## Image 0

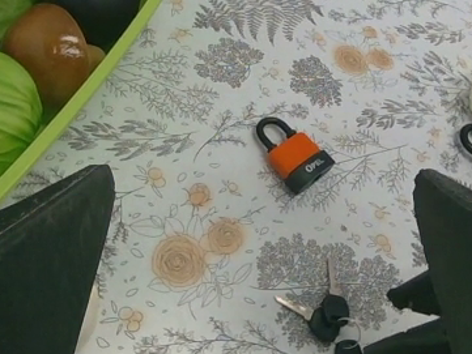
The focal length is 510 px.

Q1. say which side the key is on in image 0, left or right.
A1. Right

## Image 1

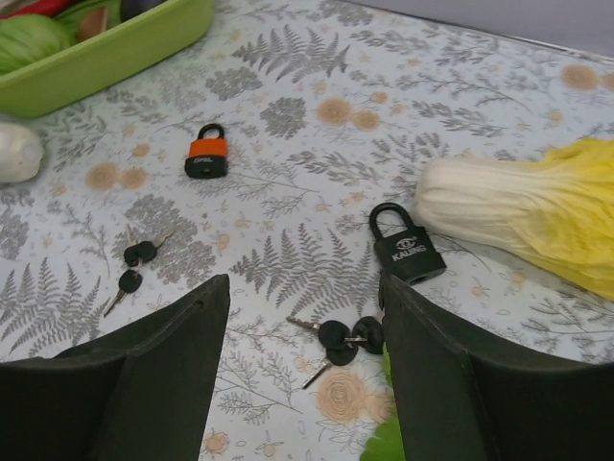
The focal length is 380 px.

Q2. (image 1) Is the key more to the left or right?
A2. Left

